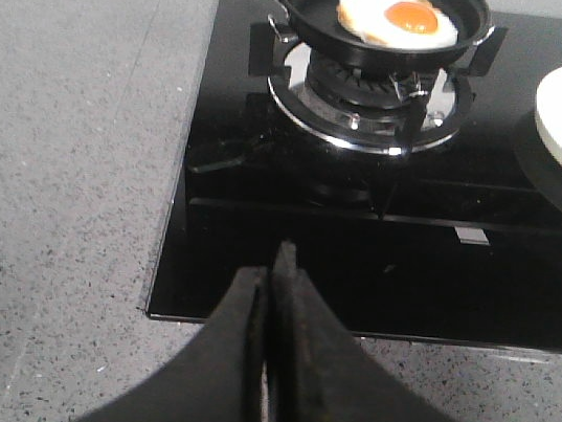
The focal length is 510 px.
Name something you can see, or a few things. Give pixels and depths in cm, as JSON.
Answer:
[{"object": "fried egg", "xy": [398, 16], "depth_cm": 39.5}]

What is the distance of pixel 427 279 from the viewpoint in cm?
33.2

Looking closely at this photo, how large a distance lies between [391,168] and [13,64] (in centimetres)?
32.7

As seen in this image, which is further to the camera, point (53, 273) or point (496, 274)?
point (496, 274)

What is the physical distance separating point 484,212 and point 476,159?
54 millimetres

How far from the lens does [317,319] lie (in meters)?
0.089

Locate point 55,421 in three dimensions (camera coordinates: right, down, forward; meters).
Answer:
(-0.111, 0.104, 0.260)

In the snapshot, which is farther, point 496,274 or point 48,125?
point 48,125

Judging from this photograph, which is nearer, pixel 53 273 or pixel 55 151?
pixel 53 273

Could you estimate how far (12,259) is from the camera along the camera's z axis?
31.4 centimetres

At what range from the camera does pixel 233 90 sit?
435mm

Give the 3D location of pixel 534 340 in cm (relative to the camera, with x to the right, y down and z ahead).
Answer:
(15.0, 7.7, 31.2)

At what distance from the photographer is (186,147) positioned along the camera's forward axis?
0.387 meters

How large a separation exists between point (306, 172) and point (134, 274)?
0.472ft

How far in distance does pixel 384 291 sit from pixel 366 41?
0.186m

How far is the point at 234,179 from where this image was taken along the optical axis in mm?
370

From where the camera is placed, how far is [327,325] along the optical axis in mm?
88

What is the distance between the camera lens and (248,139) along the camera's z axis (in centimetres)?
39.7
